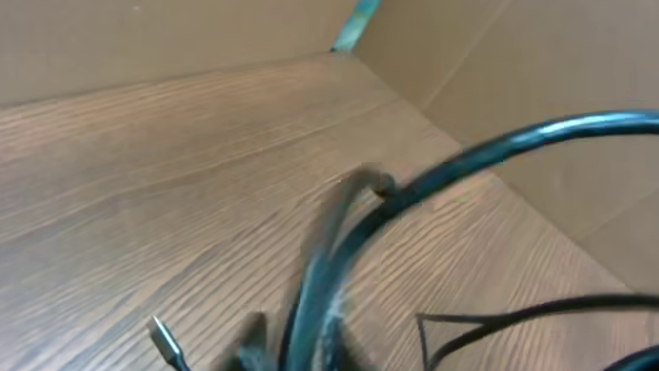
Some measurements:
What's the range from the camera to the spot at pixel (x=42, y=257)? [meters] 0.328
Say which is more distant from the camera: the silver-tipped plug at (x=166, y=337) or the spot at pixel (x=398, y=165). spot at pixel (x=398, y=165)
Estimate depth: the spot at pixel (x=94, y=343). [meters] 0.305
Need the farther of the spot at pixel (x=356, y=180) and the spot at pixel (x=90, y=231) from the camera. spot at pixel (x=356, y=180)
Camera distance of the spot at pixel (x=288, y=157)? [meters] 0.567
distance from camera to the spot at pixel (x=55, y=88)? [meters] 0.439
